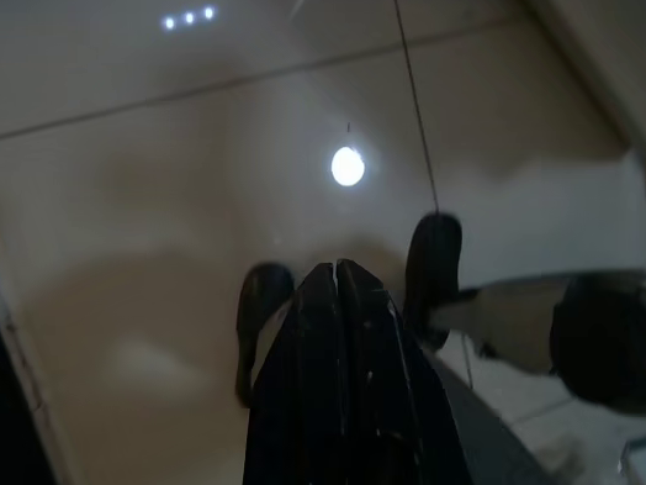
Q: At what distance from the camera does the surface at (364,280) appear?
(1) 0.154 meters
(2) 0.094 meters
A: 2
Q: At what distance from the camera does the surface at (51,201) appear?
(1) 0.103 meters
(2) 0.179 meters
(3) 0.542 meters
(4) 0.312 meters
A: 3
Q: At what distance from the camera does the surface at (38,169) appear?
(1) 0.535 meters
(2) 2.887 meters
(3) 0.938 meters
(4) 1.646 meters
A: 1
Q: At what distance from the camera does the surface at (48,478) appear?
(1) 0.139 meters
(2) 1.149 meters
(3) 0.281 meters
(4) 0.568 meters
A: 4
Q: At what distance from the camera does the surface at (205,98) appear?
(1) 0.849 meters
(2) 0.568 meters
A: 2
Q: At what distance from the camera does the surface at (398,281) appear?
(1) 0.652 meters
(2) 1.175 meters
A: 1
